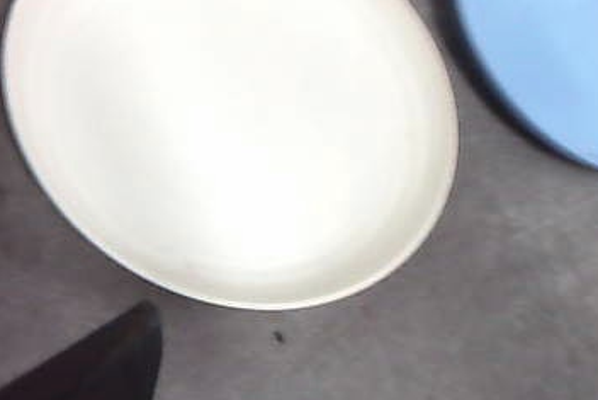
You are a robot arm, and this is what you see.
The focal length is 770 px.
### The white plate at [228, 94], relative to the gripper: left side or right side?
left

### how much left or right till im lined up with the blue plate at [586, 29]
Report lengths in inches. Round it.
right by 5

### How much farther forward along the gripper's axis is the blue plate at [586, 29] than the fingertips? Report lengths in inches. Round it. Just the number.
15

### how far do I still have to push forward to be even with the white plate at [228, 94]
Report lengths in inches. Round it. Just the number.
9

